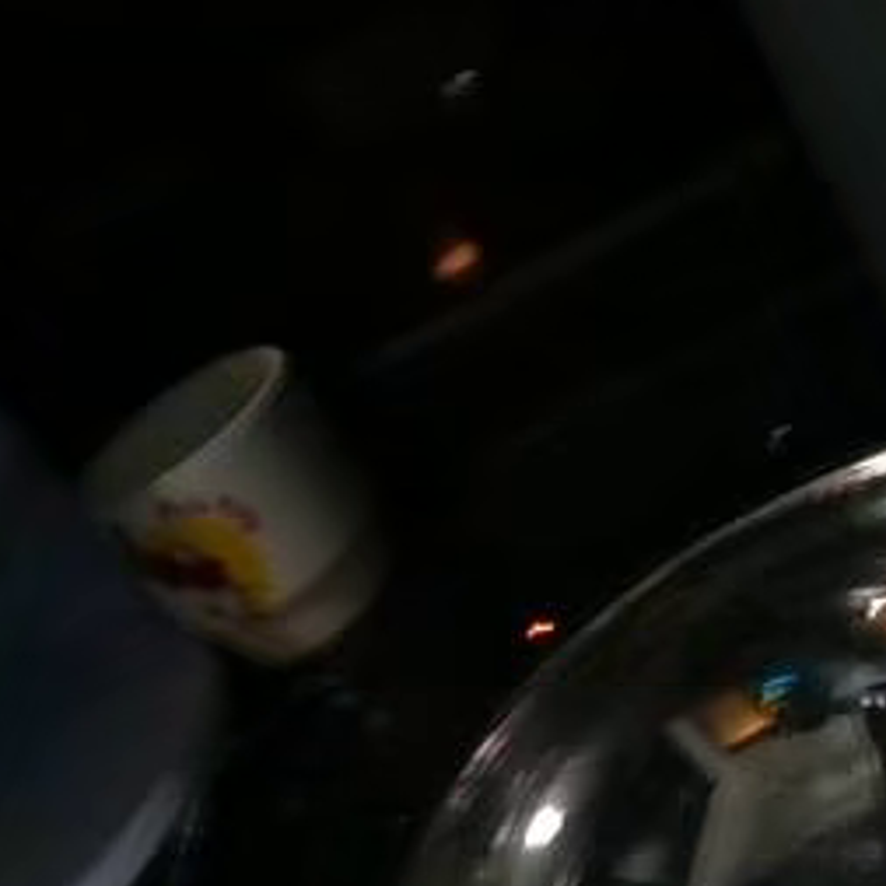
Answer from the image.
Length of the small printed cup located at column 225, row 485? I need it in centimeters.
That's around 10.6 cm.
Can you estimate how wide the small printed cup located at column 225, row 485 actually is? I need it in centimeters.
Looks like 7.4 cm.
